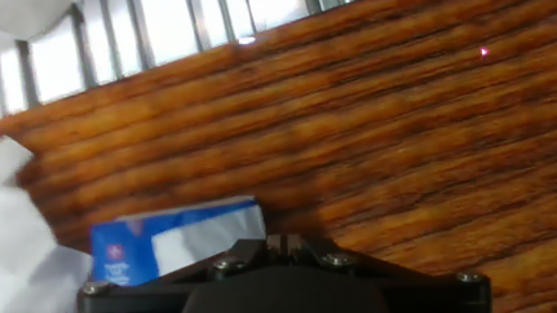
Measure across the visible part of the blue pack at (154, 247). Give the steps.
Real span ≈ 9.7 cm
Edges: (94, 258), (264, 227)
Apparent span = √((264 - 94)² + (258 - 227)²) = 173 px
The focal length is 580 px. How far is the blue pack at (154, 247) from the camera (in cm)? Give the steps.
Distance from the camera = focal length × real span / apparent span = 580 × 9.7 / 173 = 32.5 cm
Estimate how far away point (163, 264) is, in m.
0.310
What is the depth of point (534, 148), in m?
0.376
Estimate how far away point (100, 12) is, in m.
0.407
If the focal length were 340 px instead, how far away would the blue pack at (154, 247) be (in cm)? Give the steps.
Distance from the camera = focal length × real span / apparent span = 340 × 9.7 / 173 = 19.1 cm
